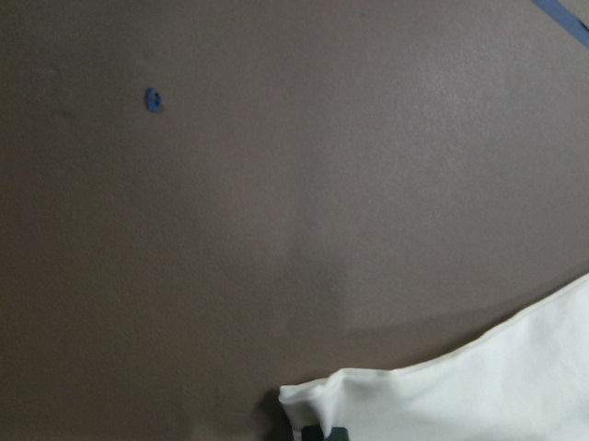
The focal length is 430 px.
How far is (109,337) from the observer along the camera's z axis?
0.146m

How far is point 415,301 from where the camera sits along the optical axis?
17.8cm

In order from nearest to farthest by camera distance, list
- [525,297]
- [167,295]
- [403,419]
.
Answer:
[167,295], [403,419], [525,297]

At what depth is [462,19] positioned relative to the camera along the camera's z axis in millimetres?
195

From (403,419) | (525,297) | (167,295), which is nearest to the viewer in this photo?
(167,295)

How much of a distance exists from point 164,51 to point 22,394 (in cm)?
12.7

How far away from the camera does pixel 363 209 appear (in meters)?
0.175

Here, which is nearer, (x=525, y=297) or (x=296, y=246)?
(x=296, y=246)

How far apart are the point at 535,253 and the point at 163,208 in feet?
0.540

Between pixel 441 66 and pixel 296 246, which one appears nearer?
pixel 296 246

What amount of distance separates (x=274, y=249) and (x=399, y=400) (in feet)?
0.259

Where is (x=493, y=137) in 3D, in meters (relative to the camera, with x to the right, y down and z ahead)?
(0.090, -0.039, 0.195)

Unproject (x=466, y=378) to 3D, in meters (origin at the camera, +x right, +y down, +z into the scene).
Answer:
(0.072, 0.066, 0.181)

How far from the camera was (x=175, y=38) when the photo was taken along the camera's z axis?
15.9 centimetres

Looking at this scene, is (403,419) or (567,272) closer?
(403,419)

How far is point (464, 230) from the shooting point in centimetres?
18.7

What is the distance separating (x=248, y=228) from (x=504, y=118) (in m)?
0.129

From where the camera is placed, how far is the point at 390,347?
0.570 ft

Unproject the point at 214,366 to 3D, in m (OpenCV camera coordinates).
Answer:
(-0.029, 0.052, 0.154)

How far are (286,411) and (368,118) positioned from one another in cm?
11.9

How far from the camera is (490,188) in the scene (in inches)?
7.56

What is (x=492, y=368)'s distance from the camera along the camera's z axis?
0.186 m

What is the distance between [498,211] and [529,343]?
61mm
